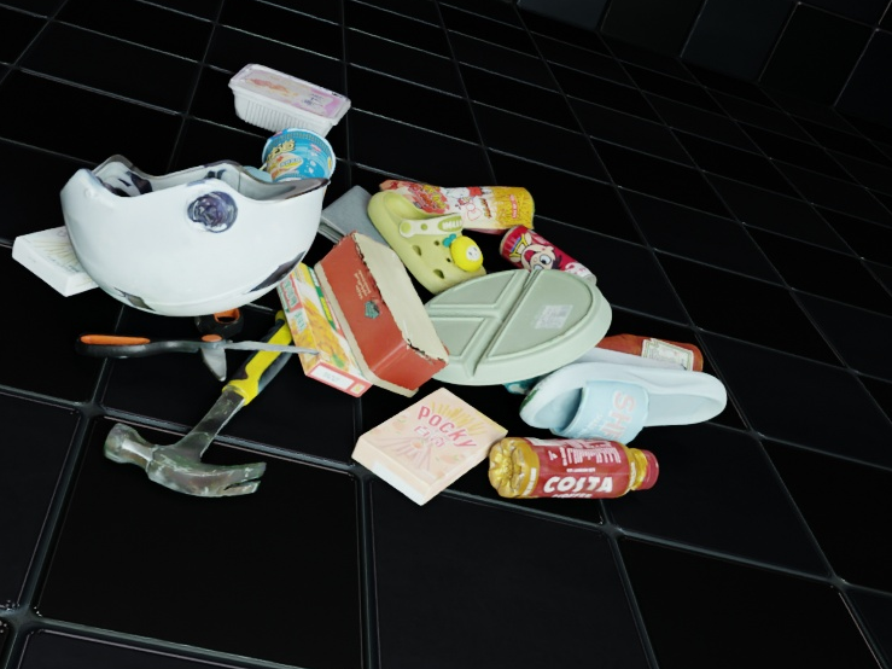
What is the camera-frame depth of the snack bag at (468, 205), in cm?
157.8
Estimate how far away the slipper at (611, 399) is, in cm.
116.8
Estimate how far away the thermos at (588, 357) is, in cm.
124.7
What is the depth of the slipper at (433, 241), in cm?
138.3
